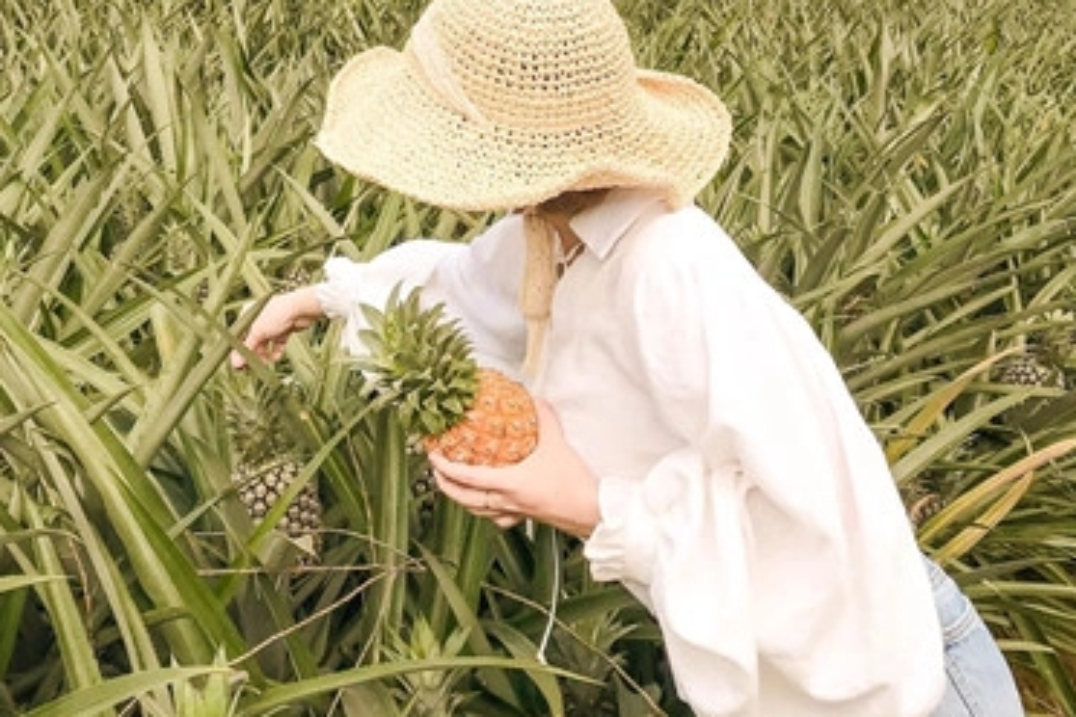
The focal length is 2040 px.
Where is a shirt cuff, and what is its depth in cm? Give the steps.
Location: (620, 536)
Edge pixels: (617, 478), (632, 588)
Span in the image = √((632 − 617)² + (588 − 478)²) = 111 px
True span ≈ 10.5 cm
Depth = focal length × true span / span in the image = 2040 × 10.5 / 111 = 193.0 cm
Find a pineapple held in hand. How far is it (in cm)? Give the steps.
Location: (446, 385)
Edge pixels: (368, 310), (519, 458)
Span in the image = √((519 − 368)² + (458 − 310)²) = 211 px
True span ≈ 19.8 cm
Depth = focal length × true span / span in the image = 2040 × 19.8 / 211 = 191.4 cm
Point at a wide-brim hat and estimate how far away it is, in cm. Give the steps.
Location: (522, 99)
Edge pixels: (331, 91), (724, 108)
Span in the image = √((724 − 331)² + (108 − 91)²) = 393 px
True span ≈ 39.0 cm
Depth = focal length × true span / span in the image = 2040 × 39.0 / 393 = 202.4 cm
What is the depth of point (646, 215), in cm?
202.3
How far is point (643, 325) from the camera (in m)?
1.95
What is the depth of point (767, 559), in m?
1.94
